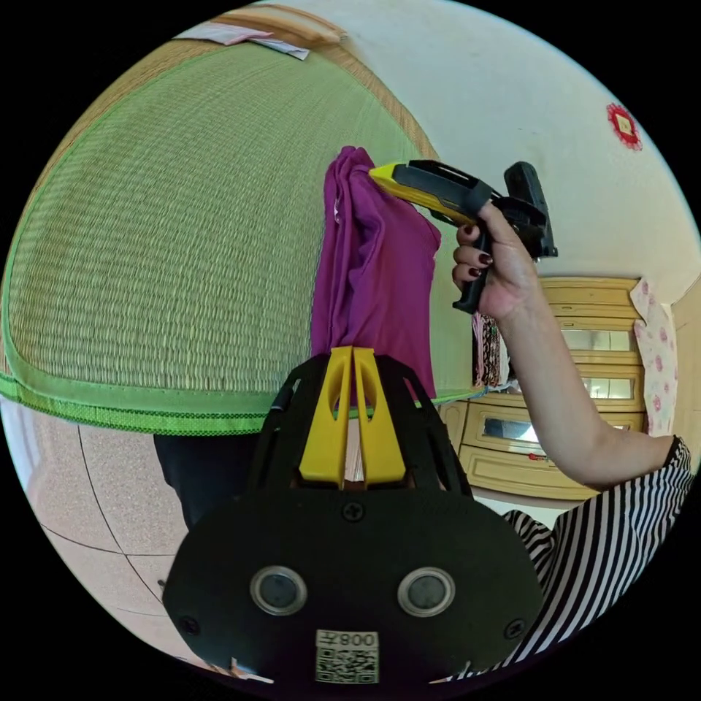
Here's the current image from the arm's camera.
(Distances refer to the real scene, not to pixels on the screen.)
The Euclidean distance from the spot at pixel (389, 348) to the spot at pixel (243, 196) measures 10.4 in.
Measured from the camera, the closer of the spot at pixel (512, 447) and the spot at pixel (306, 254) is the spot at pixel (306, 254).
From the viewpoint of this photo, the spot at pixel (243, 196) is 5.7 in away.
